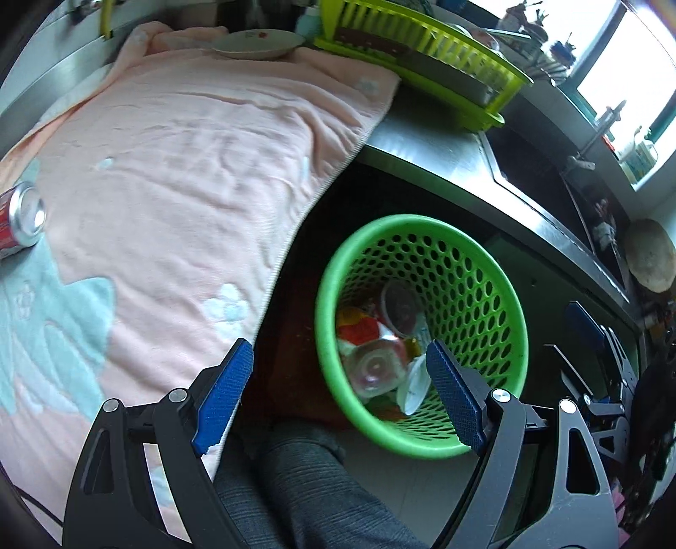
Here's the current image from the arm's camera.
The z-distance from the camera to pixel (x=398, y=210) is 38 centimeters.
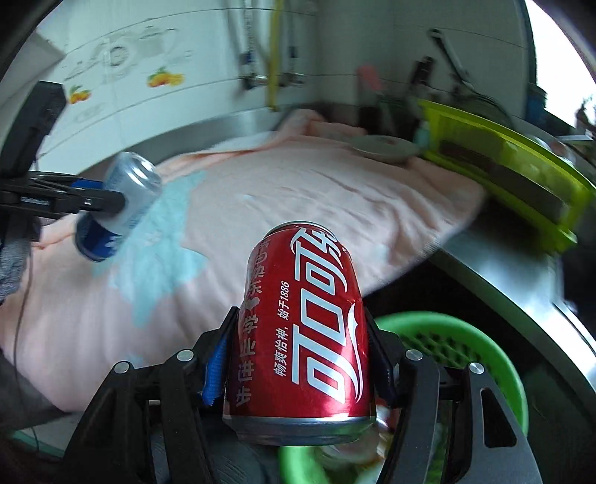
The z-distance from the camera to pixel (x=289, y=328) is 8 centimeters.
